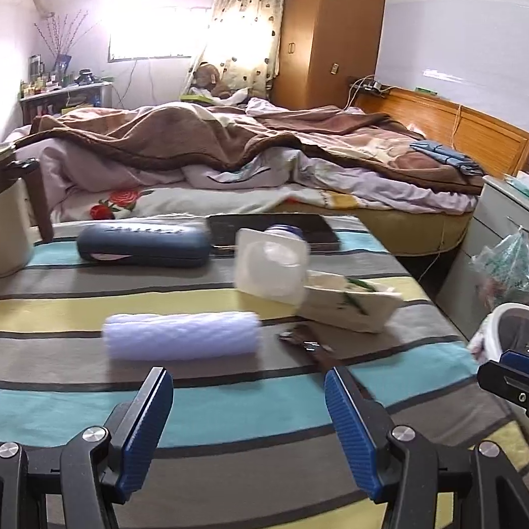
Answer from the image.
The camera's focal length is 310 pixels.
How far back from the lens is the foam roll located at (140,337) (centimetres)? About 19.7 cm
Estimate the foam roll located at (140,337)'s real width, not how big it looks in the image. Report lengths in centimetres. About 3.1 cm
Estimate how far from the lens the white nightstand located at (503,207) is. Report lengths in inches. About 29.6 in
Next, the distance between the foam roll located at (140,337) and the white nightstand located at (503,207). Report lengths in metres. About 1.106 m
